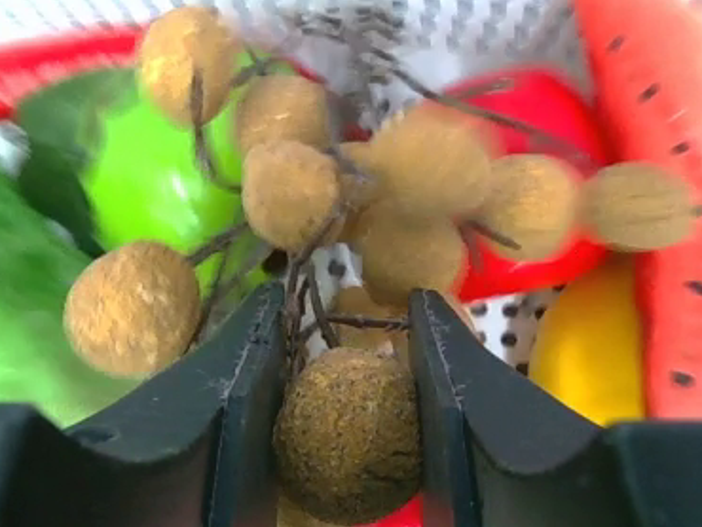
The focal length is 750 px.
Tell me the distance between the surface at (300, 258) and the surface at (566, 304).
Roughly 12.7 centimetres.
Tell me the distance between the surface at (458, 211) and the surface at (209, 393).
Roughly 7.3 centimetres.
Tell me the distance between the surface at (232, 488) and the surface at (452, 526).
Roughly 2.5 centimetres.
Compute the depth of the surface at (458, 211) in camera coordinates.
I'd say 14.8 centimetres.
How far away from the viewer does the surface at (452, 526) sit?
Approximately 8.6 centimetres.
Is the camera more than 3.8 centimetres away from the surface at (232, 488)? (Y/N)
Y
